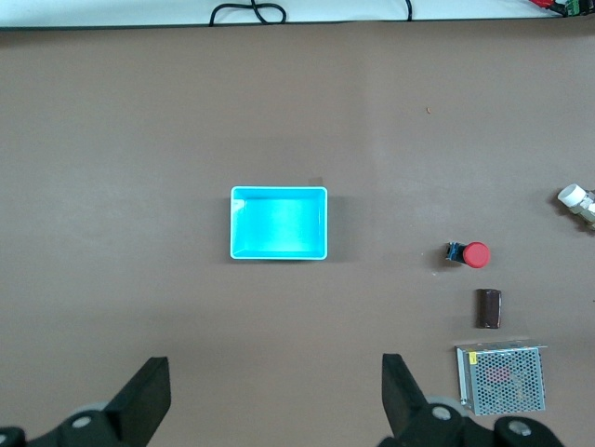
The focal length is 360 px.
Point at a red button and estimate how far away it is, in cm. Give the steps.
Position in the image: (476, 253)
Opposite edges: (463, 255), (490, 255)
Size in pixels = 490 - 463 = 27 px
True size: about 3.9 cm
Depth = focal length * true size / size in pixels = 360 * 3.9 / 27 = 52.0 cm
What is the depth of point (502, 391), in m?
0.566
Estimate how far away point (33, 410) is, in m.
0.600
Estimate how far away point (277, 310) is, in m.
0.600
